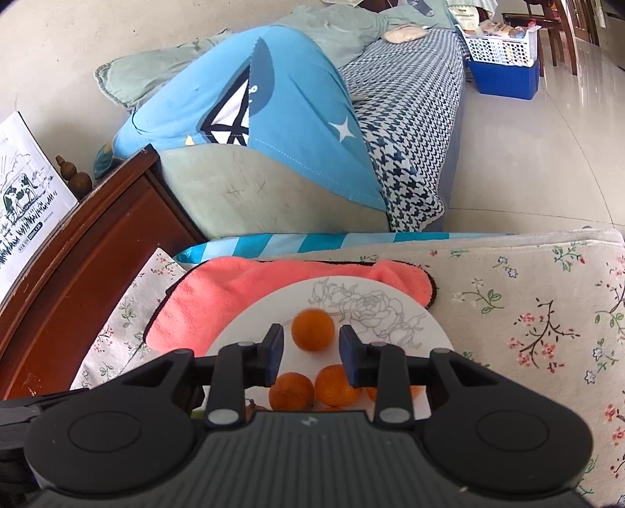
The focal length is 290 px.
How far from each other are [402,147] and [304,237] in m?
0.18

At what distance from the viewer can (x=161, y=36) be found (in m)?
0.64

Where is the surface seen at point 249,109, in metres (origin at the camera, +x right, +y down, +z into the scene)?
(-0.056, -0.148, 0.249)

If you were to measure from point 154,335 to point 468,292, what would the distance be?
30.8cm

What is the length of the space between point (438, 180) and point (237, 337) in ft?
1.58

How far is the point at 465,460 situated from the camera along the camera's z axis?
0.04 m

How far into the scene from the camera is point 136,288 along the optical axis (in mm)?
367

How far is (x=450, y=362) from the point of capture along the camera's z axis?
7.8 cm

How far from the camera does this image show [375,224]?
1.062ft

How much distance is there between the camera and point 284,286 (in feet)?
0.83

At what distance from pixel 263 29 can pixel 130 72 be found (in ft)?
1.89

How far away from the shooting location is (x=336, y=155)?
0.26 m

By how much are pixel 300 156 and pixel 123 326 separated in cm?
31.8

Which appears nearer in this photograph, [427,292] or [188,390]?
[188,390]

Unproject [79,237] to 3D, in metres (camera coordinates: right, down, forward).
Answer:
(-0.302, -0.034, 0.296)

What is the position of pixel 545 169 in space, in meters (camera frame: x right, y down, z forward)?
(0.755, -0.297, 0.660)

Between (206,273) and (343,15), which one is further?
(343,15)

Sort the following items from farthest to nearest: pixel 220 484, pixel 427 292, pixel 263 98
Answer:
pixel 263 98
pixel 427 292
pixel 220 484

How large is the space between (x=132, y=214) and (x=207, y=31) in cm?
88.0

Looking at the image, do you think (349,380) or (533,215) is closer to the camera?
(349,380)

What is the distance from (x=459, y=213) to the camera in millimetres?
715

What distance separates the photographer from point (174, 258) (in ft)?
1.42

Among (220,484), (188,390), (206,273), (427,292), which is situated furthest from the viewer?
(206,273)
